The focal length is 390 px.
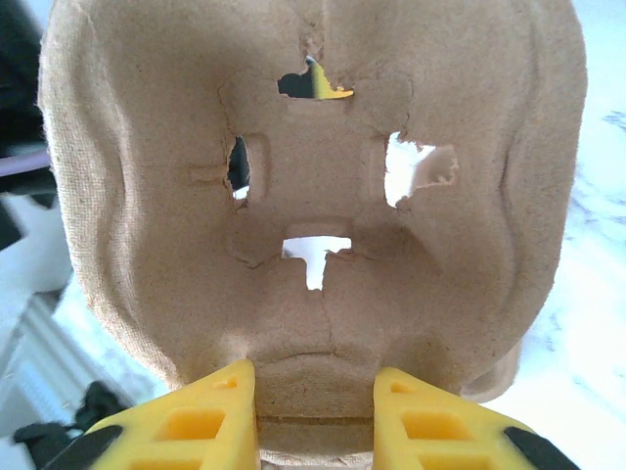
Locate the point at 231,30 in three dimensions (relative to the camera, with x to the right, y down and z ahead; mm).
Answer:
(-18, -47, 86)

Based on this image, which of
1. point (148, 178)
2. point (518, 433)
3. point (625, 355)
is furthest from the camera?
point (625, 355)

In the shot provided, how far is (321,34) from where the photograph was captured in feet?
0.28

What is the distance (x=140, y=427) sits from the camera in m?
0.06

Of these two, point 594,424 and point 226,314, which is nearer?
point 226,314

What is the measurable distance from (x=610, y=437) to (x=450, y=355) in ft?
1.05

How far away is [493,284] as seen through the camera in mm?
84

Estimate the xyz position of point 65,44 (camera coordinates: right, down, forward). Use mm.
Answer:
(-47, -37, 73)

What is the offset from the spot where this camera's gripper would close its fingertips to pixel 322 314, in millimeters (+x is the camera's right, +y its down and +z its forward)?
(2, -18, 0)

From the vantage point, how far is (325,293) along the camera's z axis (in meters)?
0.10

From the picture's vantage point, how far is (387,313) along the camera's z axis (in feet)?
0.31

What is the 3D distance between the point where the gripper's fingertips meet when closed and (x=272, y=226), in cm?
4.8

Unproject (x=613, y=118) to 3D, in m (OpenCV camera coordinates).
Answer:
(0.264, -0.105, 0.334)

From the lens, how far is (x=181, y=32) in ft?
0.27

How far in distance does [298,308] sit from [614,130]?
1.229 ft

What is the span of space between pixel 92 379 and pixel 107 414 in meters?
0.07

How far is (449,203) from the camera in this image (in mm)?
91

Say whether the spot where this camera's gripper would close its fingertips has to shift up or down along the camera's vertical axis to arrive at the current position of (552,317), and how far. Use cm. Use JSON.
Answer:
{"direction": "down", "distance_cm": 3.3}

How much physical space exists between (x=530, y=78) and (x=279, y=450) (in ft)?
0.30

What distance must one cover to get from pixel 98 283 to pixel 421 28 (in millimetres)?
88

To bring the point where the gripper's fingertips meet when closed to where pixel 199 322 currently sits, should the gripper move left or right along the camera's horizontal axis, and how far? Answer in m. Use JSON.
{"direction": "left", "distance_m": 0.028}

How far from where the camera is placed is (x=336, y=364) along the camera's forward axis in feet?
0.28

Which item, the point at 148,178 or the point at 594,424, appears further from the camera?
the point at 594,424

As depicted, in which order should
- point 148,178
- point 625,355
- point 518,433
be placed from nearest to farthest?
point 518,433, point 148,178, point 625,355

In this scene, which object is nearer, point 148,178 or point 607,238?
point 148,178

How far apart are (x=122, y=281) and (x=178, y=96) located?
45 mm

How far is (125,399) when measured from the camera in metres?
0.52
